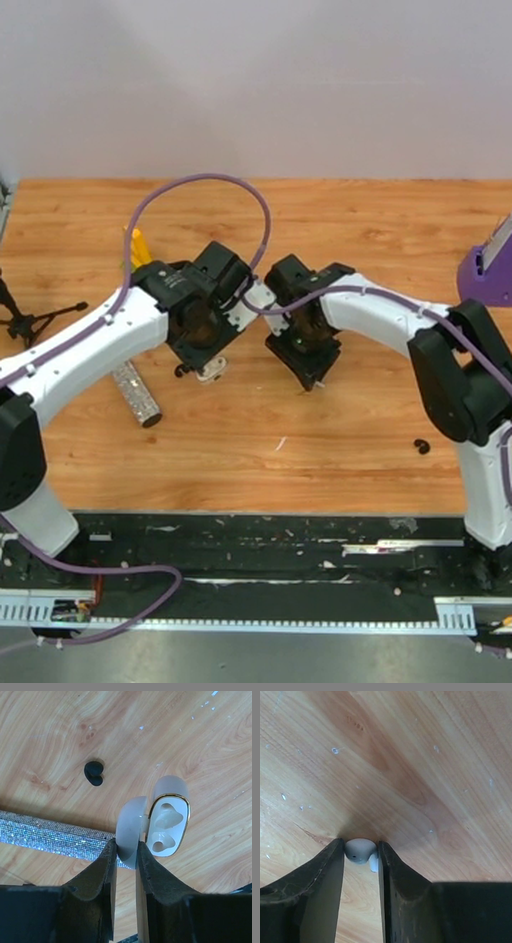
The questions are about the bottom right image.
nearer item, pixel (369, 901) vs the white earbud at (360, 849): white earbud at (360, 849)
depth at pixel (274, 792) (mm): 124
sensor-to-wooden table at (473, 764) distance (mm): 114
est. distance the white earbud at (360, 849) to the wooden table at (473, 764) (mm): 75
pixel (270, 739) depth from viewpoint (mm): 106
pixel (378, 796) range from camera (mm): 125
